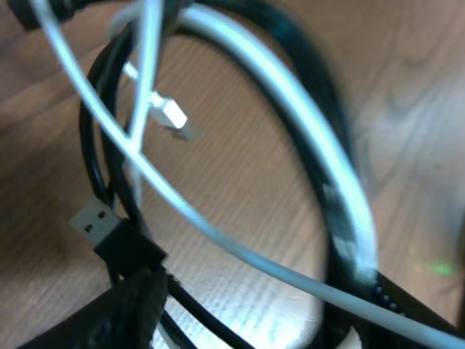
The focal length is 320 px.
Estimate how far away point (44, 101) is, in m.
0.175
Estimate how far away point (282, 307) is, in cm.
22.2
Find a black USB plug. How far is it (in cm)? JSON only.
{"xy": [131, 253], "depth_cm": 10.3}
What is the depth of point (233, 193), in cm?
22.2
